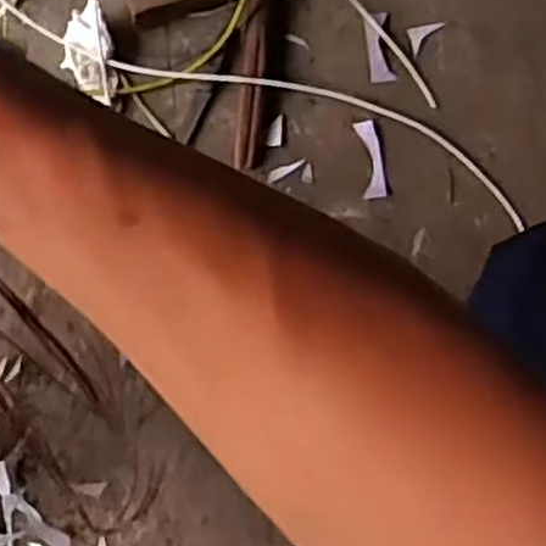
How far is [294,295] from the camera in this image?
0.847 ft

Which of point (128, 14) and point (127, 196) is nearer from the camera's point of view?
point (127, 196)

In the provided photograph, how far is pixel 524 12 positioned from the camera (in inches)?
41.19

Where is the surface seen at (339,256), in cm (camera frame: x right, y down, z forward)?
(1.9, -0.6, 26.7)

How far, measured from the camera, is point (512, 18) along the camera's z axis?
3.430 ft

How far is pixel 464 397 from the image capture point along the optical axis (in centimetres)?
26.2

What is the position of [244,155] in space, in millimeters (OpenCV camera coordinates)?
(-31, -127, 951)

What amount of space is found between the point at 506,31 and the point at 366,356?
881 mm

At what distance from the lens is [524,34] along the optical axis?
3.419 ft

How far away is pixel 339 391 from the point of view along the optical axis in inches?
10.15

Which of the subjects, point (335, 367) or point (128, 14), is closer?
point (335, 367)

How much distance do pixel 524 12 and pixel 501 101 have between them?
125 mm

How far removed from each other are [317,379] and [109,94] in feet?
2.467

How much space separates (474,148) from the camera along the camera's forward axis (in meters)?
0.995

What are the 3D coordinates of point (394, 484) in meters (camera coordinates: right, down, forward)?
(0.032, 0.056, 0.260)

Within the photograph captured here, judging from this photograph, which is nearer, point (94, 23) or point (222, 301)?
point (222, 301)

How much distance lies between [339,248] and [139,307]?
2.42 inches

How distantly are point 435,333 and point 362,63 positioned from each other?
77.9 cm

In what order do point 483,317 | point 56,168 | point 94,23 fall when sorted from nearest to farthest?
point 56,168
point 483,317
point 94,23

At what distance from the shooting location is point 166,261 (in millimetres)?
252

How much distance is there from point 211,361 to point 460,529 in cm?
8.0

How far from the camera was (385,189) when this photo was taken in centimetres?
96.3

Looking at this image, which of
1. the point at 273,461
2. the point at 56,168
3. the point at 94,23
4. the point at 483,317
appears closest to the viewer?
the point at 56,168
